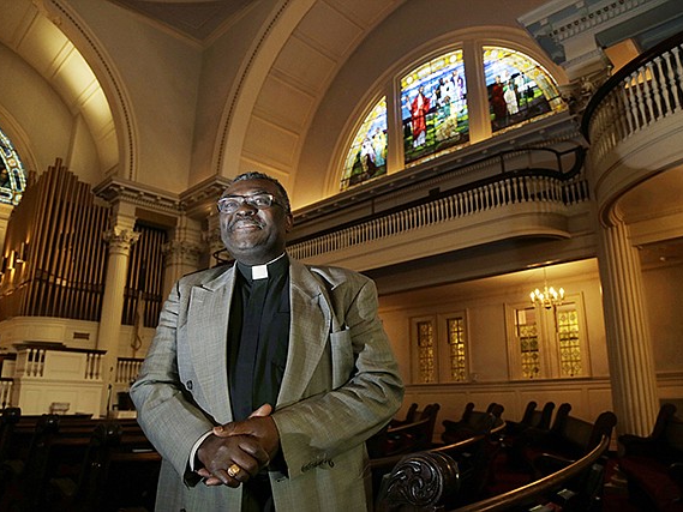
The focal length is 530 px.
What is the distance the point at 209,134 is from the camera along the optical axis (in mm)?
13261

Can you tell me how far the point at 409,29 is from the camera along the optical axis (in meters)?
12.6

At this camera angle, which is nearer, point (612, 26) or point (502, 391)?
point (612, 26)

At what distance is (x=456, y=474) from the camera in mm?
1009

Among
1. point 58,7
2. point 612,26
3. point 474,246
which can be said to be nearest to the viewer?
point 612,26

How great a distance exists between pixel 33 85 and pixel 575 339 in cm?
1598

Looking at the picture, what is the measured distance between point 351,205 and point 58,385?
6.91 metres

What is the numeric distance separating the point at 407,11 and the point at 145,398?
1311 centimetres

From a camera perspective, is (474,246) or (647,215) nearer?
(647,215)

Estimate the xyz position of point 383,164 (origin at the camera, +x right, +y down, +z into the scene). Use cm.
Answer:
(99, -215, 1246)

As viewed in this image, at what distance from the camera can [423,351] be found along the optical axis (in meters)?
11.6

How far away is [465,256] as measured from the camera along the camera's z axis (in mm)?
8697

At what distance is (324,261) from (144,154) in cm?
569

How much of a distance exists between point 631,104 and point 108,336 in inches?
424

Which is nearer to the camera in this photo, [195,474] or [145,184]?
[195,474]

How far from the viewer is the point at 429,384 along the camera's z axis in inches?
439

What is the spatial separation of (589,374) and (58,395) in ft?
30.7

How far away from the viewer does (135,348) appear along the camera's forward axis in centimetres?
1245

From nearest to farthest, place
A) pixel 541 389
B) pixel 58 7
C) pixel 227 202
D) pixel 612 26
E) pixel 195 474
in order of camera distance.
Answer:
pixel 195 474 < pixel 227 202 < pixel 612 26 < pixel 541 389 < pixel 58 7

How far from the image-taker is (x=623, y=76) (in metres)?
5.37

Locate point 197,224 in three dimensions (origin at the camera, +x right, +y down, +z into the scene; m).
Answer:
(-3.65, -0.79, 13.49)

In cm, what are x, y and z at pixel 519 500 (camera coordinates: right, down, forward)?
(44, 61, 130)

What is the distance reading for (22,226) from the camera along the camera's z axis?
12.9 metres
